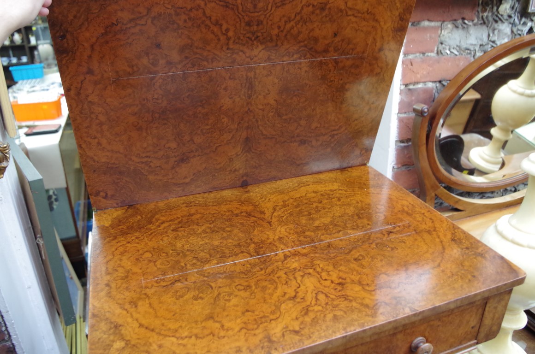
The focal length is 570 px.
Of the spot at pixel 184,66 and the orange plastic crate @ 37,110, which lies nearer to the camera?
The spot at pixel 184,66 is closer to the camera.
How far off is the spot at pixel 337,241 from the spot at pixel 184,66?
roughly 90.2 cm
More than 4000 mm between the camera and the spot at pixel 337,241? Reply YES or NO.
NO.
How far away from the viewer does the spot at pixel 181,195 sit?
Roughly 246.4 cm.
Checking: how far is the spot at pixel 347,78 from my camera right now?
The depth is 240.1 cm.
